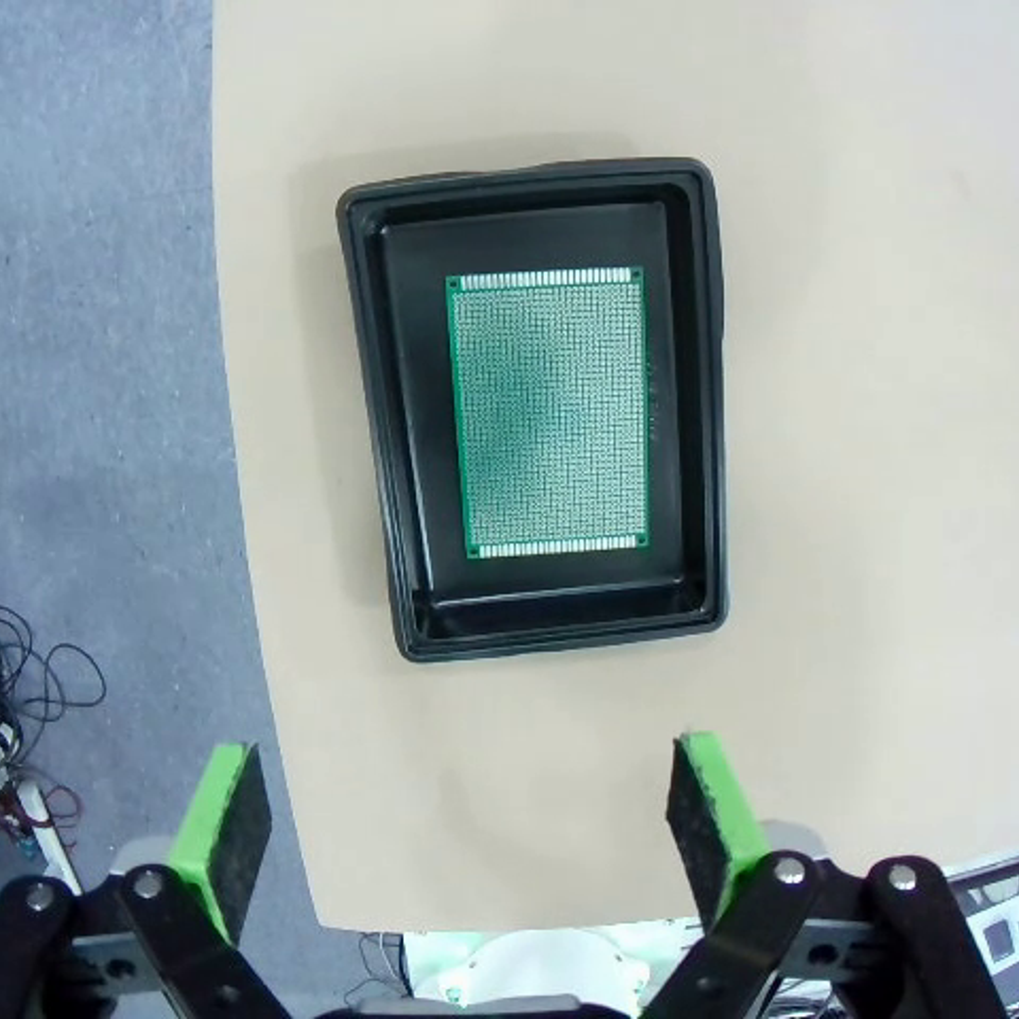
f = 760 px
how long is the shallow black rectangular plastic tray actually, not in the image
around 18.9 cm
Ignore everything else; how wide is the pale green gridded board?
around 7.9 cm
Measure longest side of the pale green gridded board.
around 11.9 cm
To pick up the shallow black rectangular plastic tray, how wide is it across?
around 13.5 cm
